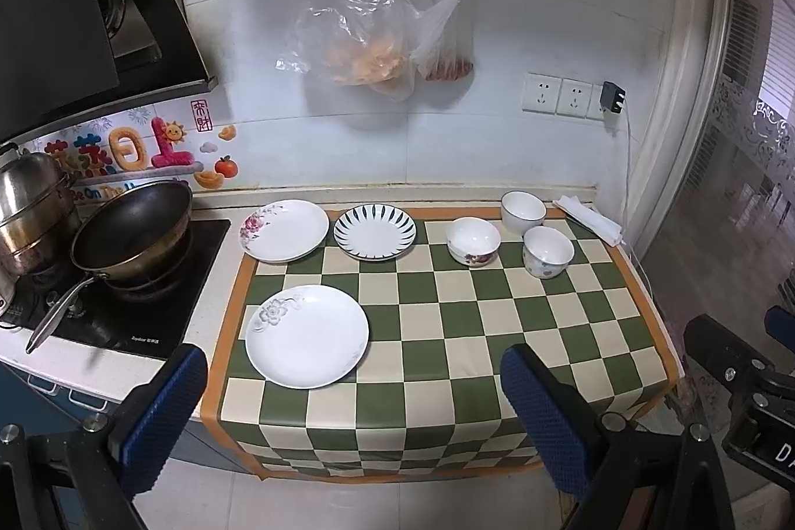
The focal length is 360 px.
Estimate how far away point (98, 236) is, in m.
0.69
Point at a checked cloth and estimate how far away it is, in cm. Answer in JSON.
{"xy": [466, 329], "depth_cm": 60.1}
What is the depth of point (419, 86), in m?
0.70
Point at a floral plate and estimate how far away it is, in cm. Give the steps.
Position in the image: (283, 231)
Endpoints: (240, 244), (328, 218)
Size in pixels = sqrt((328 - 240)**2 + (244 - 218)**2) = 92 px
Actual size ~ 20.8 cm
Depth = focal length * actual size / size in pixels = 360 * 20.8 / 92 = 81.4 cm
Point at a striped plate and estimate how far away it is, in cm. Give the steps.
Position in the image: (374, 233)
Endpoints: (333, 232), (415, 232)
Size in pixels = 415 - 333 = 82 px
Actual size ~ 17.9 cm
Depth = focal length * actual size / size in pixels = 360 * 17.9 / 82 = 78.6 cm
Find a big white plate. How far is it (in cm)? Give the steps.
Position in the image: (307, 336)
Endpoints: (246, 350), (368, 323)
Size in pixels = sqrt((368 - 246)**2 + (350 - 323)**2) = 125 px
Actual size ~ 21.2 cm
Depth = focal length * actual size / size in pixels = 360 * 21.2 / 125 = 61.1 cm
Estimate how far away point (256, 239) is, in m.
0.80
